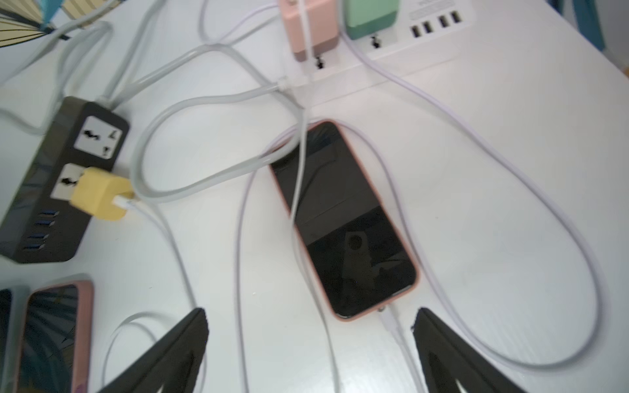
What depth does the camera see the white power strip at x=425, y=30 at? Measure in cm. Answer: Estimated at 18.7 cm.
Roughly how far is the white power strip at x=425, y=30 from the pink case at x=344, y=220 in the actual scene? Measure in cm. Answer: It's about 16.5 cm.
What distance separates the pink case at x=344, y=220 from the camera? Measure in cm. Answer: Roughly 18.2 cm from the viewpoint.
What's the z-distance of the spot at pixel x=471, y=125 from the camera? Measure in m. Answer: Roughly 0.188 m.
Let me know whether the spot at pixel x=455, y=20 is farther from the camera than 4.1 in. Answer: Yes.
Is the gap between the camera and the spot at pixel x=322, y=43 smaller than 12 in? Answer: Yes.
